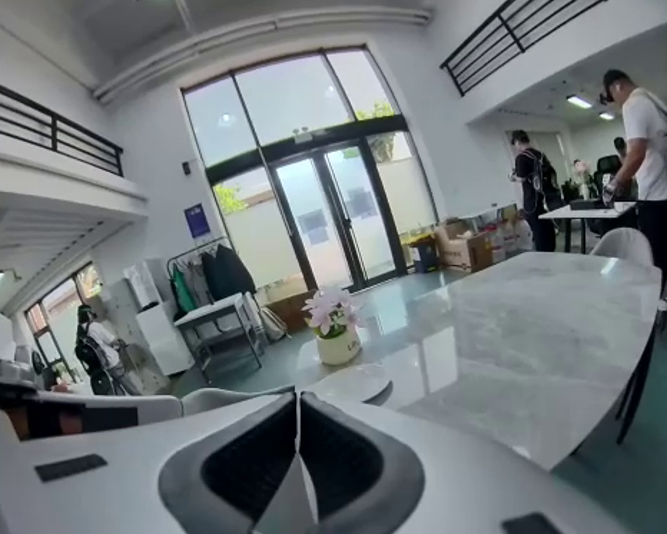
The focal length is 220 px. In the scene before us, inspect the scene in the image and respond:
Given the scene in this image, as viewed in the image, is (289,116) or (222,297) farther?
(289,116)

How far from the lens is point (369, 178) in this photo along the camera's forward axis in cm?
348.5

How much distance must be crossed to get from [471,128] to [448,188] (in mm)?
1462

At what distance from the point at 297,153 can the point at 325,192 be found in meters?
0.756

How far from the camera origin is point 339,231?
3.433 metres

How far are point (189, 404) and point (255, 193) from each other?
323.9cm

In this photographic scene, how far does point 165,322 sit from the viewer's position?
224.1 cm

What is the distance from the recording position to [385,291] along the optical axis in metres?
3.233

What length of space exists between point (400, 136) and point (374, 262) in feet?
7.599

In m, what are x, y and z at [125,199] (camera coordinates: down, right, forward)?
(-0.968, -2.658, 2.025)

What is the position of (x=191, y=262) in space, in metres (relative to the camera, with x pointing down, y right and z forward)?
(-0.092, -1.928, 2.568)

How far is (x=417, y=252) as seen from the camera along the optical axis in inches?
134.46

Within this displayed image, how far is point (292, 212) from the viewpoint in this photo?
3292mm

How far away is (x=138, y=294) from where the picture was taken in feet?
7.350

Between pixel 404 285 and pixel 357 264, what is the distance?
81.1cm

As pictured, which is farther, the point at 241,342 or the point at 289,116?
the point at 289,116

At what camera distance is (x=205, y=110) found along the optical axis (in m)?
2.798

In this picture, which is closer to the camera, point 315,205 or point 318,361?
point 318,361

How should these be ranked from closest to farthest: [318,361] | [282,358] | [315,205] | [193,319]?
[318,361] < [193,319] < [282,358] < [315,205]

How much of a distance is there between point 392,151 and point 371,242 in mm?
1676

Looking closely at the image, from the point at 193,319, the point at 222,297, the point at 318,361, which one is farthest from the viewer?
the point at 222,297

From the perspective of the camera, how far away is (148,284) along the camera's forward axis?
7.502 ft

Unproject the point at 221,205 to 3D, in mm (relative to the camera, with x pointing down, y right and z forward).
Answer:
(-993, -1714, 3044)
